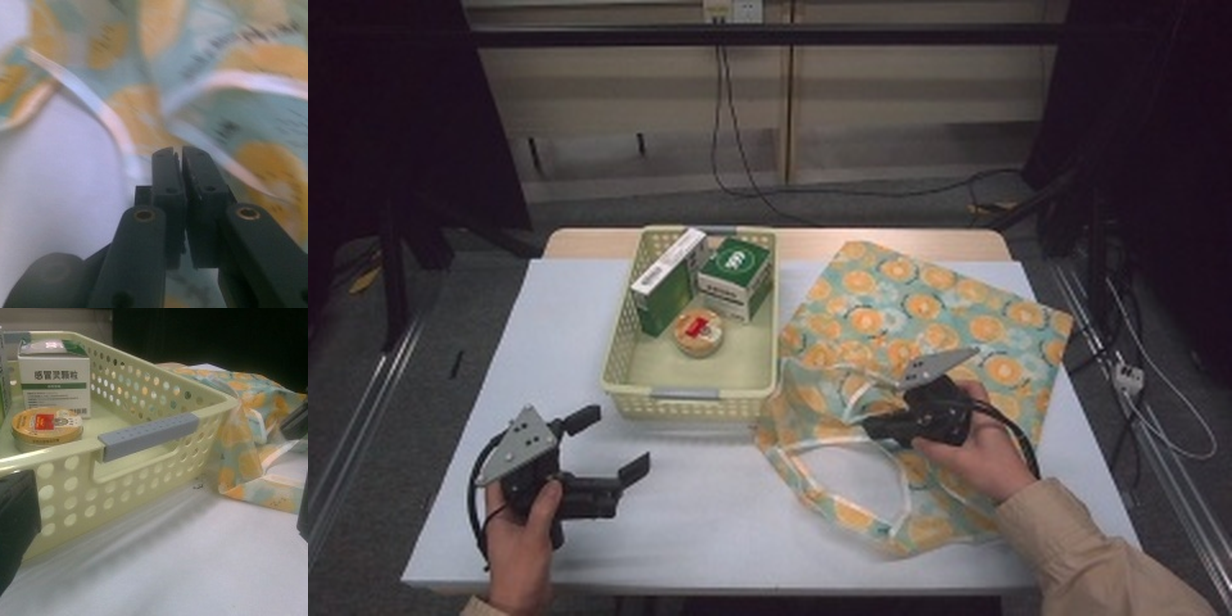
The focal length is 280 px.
Operator: Distance of the basket located at (152, 429) from camera < 10 centimeters?
A: No
B: Yes
Robot: A
Operator: Distance of the round tin located at (46, 427) from camera < 40 centimeters?
A: No
B: Yes
Robot: B
Operator: Distance of the white box located at (54, 377) from camera < 65 centimeters?
A: Yes
B: No
Robot: A
Operator: Distance of the point at (233, 521) from camera < 56 centimeters?
A: Yes
B: No
Robot: A
Operator: Distance of the point at (155, 349) from camera < 75 centimeters?
A: No
B: Yes
Robot: A
Operator: Distance of the point at (197, 420) from camera < 25 centimeters?
A: Yes
B: No
Robot: A
Operator: What is the direct line distance between the basket located at (152, 429) and the round tin located at (46, 427)?
A: 15 centimeters
B: 28 centimeters
Robot: A
